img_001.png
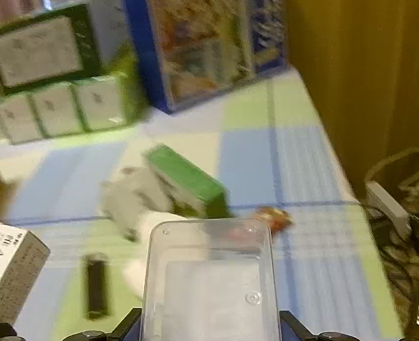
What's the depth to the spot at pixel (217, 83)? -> about 655 mm
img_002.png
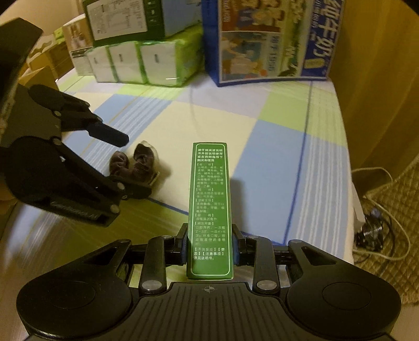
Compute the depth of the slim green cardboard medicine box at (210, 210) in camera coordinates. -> about 125 mm
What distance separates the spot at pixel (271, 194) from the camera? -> about 210 mm
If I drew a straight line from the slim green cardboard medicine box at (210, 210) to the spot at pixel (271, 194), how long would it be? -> about 110 mm
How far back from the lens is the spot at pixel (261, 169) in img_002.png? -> about 229 mm
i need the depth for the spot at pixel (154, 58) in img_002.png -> about 294 mm
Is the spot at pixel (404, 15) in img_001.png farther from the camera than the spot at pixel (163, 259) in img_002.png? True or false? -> true
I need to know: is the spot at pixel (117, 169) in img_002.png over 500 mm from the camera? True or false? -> false
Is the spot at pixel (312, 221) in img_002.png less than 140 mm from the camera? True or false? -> false
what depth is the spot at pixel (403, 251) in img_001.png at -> about 723 mm
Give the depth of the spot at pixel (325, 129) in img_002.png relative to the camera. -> about 269 mm
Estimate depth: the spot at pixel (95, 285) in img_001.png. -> about 341 mm
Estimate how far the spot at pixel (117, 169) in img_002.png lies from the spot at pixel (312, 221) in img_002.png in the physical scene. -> about 220 mm
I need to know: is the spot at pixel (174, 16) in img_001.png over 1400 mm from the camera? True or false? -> false
